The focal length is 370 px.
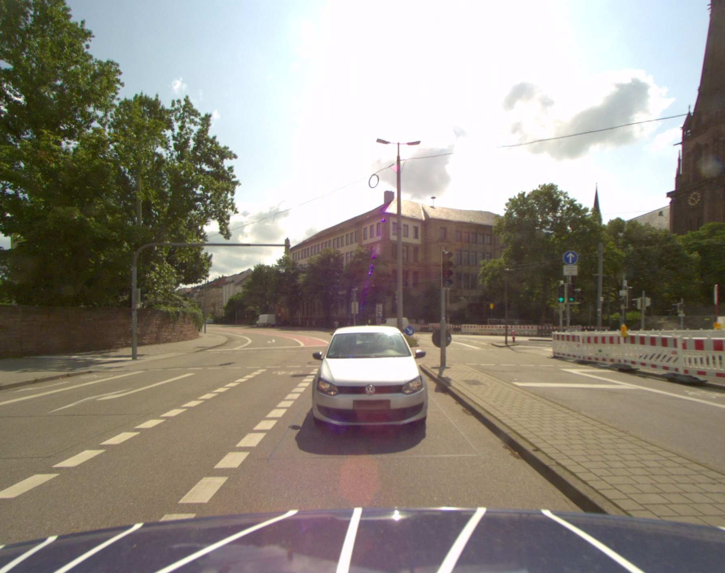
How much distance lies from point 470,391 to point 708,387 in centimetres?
715

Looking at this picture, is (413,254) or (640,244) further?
(413,254)

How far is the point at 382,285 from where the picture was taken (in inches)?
2234

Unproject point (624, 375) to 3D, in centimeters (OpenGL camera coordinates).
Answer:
(795, -275, -1098)

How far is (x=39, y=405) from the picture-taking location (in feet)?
25.3

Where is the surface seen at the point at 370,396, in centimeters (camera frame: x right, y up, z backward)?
(9, -139, -448)

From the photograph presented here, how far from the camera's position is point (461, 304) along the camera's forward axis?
52.9 m

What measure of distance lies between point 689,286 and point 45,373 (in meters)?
69.9

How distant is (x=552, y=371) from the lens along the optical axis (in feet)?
38.6

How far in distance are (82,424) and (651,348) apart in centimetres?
1346

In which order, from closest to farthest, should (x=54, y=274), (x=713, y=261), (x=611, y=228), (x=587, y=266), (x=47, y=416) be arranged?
(x=47, y=416) < (x=54, y=274) < (x=587, y=266) < (x=611, y=228) < (x=713, y=261)

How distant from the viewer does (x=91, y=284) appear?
1780cm

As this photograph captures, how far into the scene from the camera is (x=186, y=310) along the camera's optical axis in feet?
94.0

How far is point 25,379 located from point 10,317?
7346 mm

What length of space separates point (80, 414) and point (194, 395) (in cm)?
217

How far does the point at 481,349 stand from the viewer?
66.5ft

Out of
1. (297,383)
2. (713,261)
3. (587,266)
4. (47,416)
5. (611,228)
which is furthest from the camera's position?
(713,261)

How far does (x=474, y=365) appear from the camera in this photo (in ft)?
43.3

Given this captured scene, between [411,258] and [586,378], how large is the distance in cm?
5599

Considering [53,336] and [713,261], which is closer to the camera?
[53,336]

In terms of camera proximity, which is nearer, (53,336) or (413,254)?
(53,336)

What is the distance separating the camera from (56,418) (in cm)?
643

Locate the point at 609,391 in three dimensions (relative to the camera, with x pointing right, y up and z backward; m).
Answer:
(5.77, -2.46, -8.38)
